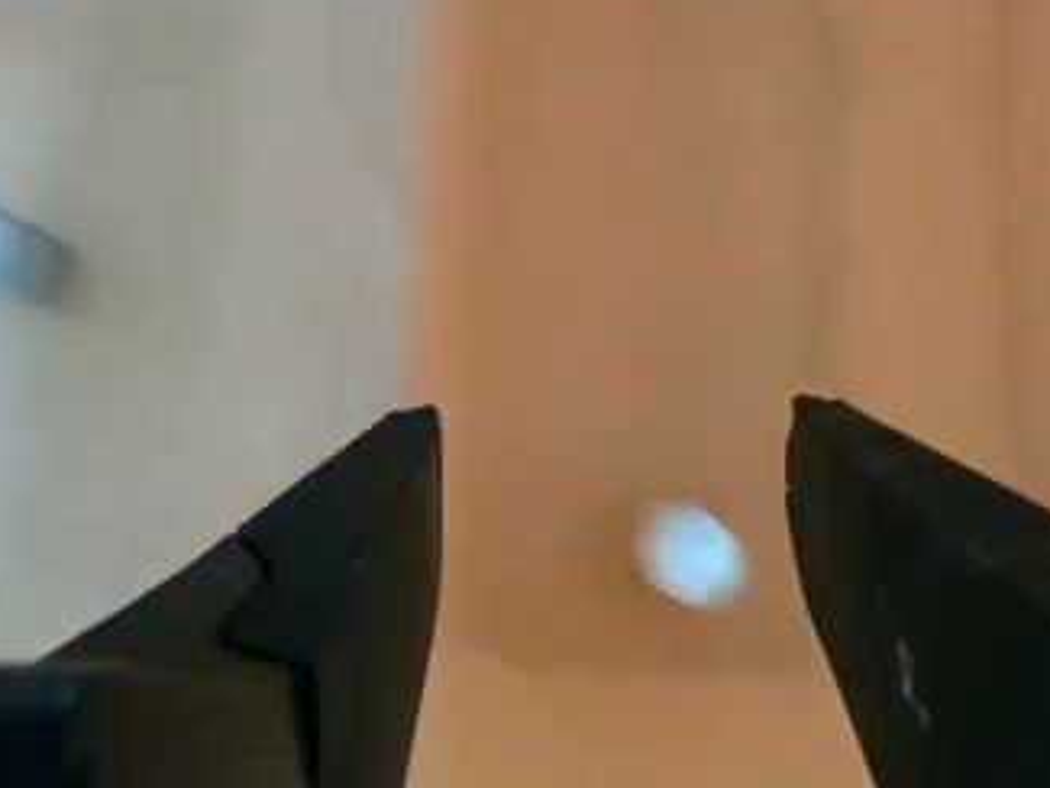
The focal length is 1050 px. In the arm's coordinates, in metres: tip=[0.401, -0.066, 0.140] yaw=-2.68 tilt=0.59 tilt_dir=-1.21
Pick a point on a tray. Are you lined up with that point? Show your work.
Tray: pixel (647, 237)
Where the gripper would land: (515, 471)
Error right in the image ≈ 0.032 m
Error up in the image ≈ 0.056 m
Image right, in the arm's axes = (cos(yaw), sin(yaw)) = (cos(-2.68), sin(-2.68)) = (-0.895, -0.445)
Image up, in the arm's axes = (-sin(yaw), cos(yaw)) = (0.445, -0.895)
Move = error right × image right + error up × image up = 0.032 × (-0.895, -0.445) + 0.056 × (0.445, -0.895) = (-0.004, -0.064) m
New position = tip + move = (0.401, -0.066) + (-0.004, -0.064) = (0.397, -0.130) m
Length of the move = √((-0.004)² + (-0.064)²) = 0.064 m
Lined up (within 0.02 m)? 0.064 ≥ 0.02, so no
